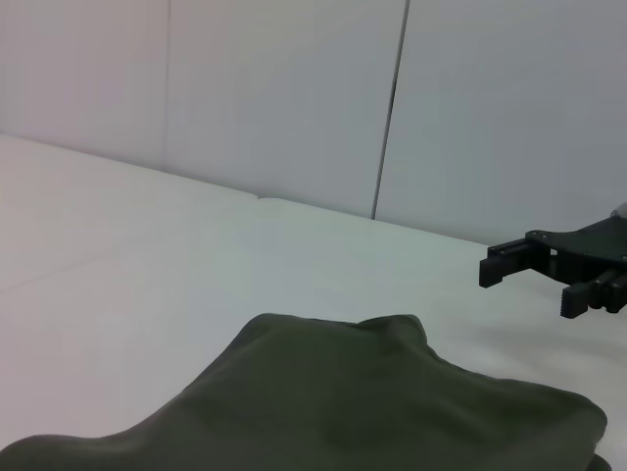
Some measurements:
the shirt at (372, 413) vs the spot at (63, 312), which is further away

the spot at (63, 312)

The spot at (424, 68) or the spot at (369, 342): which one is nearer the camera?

the spot at (369, 342)

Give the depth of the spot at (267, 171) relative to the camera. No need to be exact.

92 centimetres

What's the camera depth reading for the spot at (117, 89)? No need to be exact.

99 centimetres

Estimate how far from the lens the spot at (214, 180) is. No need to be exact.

97 centimetres

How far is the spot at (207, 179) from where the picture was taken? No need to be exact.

97 centimetres

